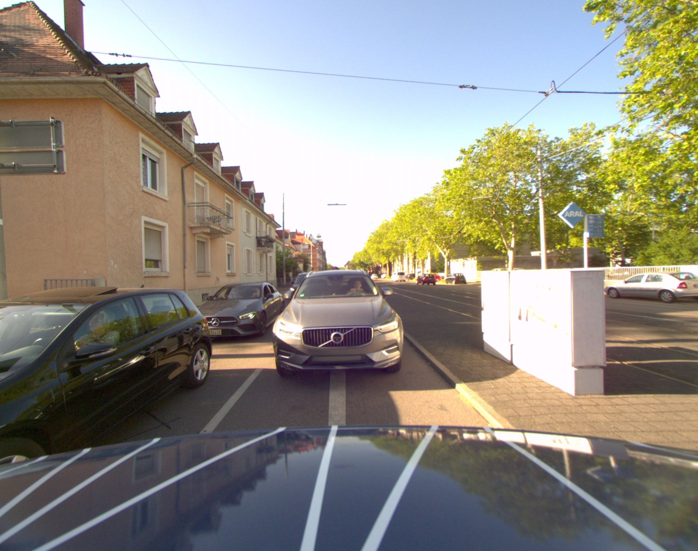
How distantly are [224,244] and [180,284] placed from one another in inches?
232

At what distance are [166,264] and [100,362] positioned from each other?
11055 mm

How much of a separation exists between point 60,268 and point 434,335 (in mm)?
11327

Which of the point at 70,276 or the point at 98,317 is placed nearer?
the point at 98,317

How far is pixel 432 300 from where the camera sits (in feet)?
52.8

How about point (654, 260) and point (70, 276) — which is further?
point (654, 260)

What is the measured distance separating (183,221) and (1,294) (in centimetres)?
845

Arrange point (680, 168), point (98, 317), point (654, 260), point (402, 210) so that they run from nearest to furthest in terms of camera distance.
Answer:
point (98, 317)
point (680, 168)
point (654, 260)
point (402, 210)

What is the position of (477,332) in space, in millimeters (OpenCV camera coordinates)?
(3204, 1439, 7606)

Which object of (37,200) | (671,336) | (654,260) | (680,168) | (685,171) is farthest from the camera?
(654,260)

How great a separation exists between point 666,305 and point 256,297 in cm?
1845

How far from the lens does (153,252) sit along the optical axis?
11.6 meters

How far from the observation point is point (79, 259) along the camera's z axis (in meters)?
8.84

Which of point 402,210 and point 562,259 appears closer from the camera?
point 562,259

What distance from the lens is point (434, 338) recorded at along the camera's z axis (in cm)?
707

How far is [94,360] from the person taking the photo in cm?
280

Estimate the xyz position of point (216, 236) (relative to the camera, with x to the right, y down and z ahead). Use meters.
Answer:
(-7.58, -2.23, 16.51)

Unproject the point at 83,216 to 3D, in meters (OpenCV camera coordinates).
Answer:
(-8.27, -1.85, 8.81)

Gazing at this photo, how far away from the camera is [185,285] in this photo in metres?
13.6

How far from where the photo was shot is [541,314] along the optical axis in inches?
149

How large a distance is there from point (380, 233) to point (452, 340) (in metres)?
72.0

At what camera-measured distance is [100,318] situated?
2.66 m

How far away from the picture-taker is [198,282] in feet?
49.2
